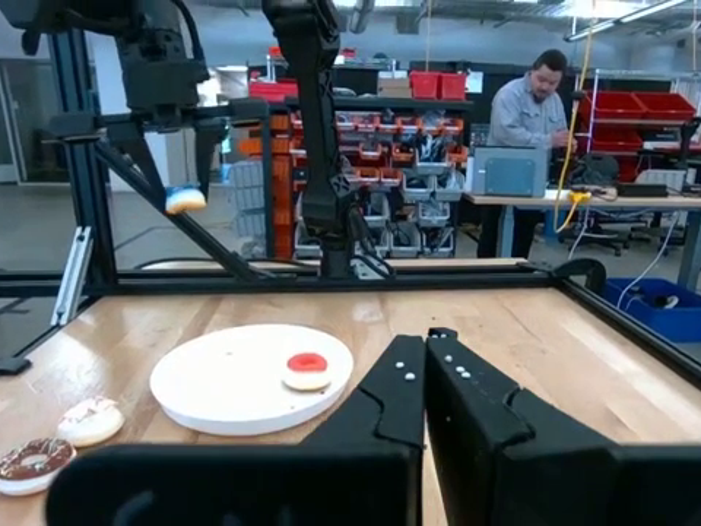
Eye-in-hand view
### Should a person facing the camera turn left to look at the white plate at (219,389)?
no

### When the gripper slides sideways to push the tiny red donut at (307,363), which side of the gripper trails, right or left, from the camera's view?
right

